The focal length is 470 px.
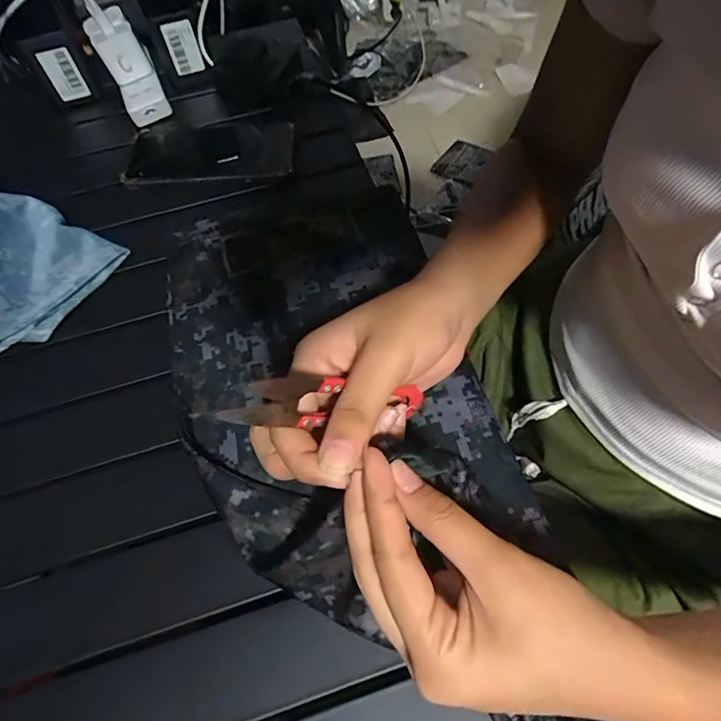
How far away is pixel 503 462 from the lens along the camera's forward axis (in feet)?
1.045

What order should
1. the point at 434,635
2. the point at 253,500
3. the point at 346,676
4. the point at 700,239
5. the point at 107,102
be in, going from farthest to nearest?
the point at 107,102
the point at 253,500
the point at 346,676
the point at 700,239
the point at 434,635

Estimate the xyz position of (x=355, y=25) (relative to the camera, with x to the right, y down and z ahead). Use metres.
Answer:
(-0.015, -0.954, 1.334)

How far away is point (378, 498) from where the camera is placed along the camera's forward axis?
0.181 m

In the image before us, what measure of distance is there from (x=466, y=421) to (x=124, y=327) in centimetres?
28.2

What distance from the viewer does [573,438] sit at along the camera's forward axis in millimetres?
360

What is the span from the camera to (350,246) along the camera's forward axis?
0.403 m

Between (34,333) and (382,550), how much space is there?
13.67 inches

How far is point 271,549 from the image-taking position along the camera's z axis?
29.1cm

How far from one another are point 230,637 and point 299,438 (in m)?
0.156

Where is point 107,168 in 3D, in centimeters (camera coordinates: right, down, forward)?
(-27.4, -20.8, 50.9)

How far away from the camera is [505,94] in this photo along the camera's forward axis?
47.11 inches

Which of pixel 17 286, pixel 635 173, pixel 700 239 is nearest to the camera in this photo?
pixel 700 239

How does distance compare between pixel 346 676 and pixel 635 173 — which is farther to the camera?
pixel 346 676

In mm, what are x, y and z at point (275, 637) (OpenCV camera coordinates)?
(-50, 161, 276)

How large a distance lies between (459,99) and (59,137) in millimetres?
1019

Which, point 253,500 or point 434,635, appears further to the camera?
point 253,500

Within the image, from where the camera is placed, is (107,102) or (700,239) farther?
(107,102)

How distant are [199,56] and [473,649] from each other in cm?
58.0

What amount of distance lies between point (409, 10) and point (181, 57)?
1.096 metres

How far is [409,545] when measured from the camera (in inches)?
6.93

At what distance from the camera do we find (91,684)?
0.887 feet

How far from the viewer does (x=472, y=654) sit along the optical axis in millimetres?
159
